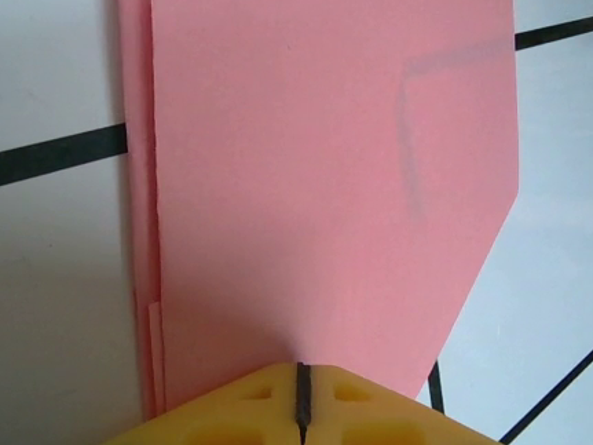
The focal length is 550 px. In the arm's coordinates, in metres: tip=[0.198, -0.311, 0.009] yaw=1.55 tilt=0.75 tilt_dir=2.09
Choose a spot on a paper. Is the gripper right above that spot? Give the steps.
Paper: pixel (325, 137)
Spot straight below the gripper: (290, 386)
Offset right in the picture ≈ 0.006 m
Offset up in the picture ≈ 0.043 m
Picture right, in the arm's axes = (cos(yaw), sin(yaw)) = (cos(1.55), sin(1.55)) = (0.021, 1.000)
Picture up, in the arm's axes = (-sin(yaw), cos(yaw)) = (-1.000, 0.021)
Move = offset right × picture right + offset up × picture up = 0.006 × (0.021, 1.000) + 0.043 × (-1.000, 0.021) = (-0.043, 0.007) m
Goal = tip + move = (0.198, -0.311) + (-0.043, 0.007) = (0.155, -0.304) m
Distance to move = √((-0.043)² + 0.007²) = 0.044 m
Lined up (within 0.02 m)? 0.044 ≥ 0.02, so no
